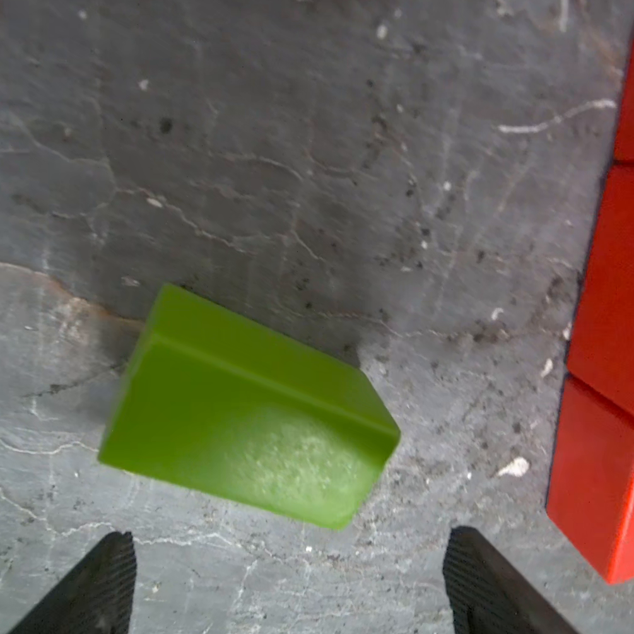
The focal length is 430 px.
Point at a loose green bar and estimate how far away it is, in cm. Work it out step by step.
Location: (249, 409)
Edge pixels: (127, 368), (379, 475)
Size in pixels = √((379 − 127)² + (475 − 368)²) = 274 px
Physical size ≈ 6.0 cm
Distance = focal length × physical size / size in pixels = 430 × 6.0 / 274 = 9.4 cm
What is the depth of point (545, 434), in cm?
15.0
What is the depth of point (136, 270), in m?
0.101
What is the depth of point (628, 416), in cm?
12.1
